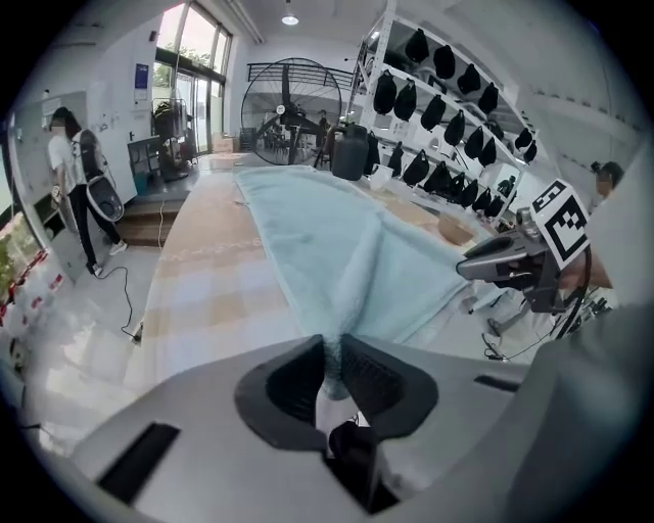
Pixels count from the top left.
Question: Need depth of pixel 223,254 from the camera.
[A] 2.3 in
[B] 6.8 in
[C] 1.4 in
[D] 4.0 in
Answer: B

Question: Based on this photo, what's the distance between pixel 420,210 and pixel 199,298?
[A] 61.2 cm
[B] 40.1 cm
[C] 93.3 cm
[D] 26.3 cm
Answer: A

